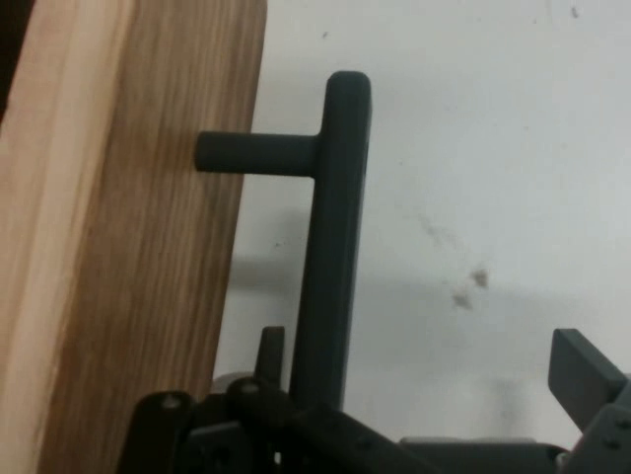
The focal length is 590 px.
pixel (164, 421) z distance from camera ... 11.4 cm
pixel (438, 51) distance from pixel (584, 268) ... 11.4 cm
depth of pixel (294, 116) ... 27.4 cm
